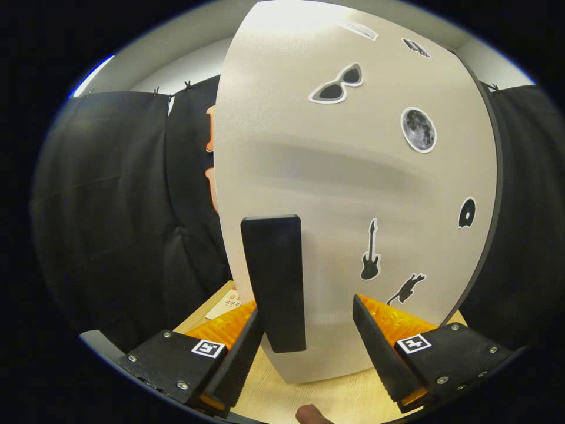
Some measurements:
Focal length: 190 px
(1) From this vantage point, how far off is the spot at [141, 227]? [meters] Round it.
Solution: Approximately 0.72m.
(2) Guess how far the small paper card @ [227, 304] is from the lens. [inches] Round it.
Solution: I'd estimate 22in.
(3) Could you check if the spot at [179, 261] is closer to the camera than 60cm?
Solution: nope
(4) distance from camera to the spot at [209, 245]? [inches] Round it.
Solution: About 33in from the camera.
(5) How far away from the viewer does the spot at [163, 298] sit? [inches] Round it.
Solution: I'd estimate 30in.
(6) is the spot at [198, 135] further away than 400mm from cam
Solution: yep
